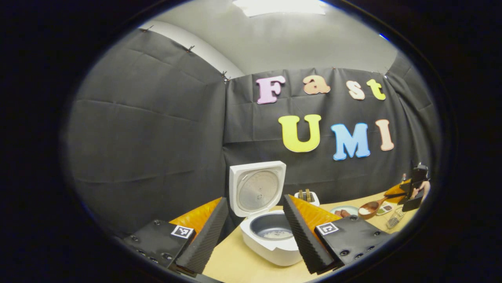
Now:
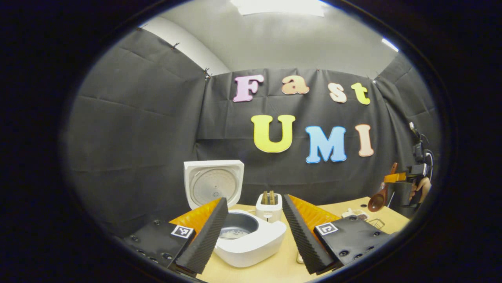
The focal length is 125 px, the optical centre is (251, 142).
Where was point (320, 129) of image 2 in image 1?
[344, 126]
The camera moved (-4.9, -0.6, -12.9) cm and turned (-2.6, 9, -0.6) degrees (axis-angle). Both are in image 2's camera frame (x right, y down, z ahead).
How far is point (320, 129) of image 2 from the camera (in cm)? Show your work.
In image 1: (344, 126)
Lens distortion: too large to triangulate
Depth: about 51.3 cm
